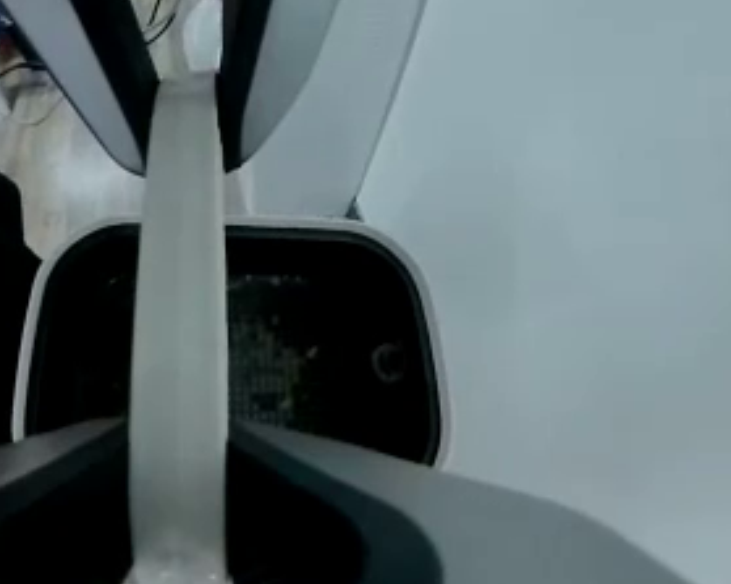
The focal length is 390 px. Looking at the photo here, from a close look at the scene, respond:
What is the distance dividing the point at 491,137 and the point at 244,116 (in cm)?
52.4

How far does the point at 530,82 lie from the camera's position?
45.5 cm

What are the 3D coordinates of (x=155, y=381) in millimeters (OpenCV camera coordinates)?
(-50, 24, 90)

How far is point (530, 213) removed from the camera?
0.526 metres

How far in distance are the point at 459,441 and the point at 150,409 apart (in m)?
0.803

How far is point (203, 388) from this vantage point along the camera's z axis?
0.313 ft

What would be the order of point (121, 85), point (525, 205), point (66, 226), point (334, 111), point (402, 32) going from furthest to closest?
1. point (66, 226)
2. point (334, 111)
3. point (402, 32)
4. point (525, 205)
5. point (121, 85)

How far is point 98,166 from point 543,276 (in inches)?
48.67

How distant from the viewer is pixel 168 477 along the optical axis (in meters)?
0.088

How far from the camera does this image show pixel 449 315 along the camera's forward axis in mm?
781

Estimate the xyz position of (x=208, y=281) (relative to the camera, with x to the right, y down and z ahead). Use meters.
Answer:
(-0.040, -0.002, 0.099)

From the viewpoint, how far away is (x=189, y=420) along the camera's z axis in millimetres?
93

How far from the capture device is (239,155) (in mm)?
107

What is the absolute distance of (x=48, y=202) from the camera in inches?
37.34

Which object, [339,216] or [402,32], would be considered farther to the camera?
[339,216]

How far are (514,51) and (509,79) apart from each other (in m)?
0.036

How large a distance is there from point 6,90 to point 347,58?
1.552 metres

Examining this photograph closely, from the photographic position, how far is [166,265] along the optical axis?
95 millimetres

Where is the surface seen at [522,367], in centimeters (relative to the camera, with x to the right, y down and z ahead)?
(22.6, 10.8, 60.5)

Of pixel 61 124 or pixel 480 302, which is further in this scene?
pixel 61 124

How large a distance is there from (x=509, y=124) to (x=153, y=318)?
1.747 feet

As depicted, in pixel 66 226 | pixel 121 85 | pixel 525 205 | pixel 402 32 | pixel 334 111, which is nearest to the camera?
pixel 121 85

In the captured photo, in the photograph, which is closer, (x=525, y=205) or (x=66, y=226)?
(x=525, y=205)
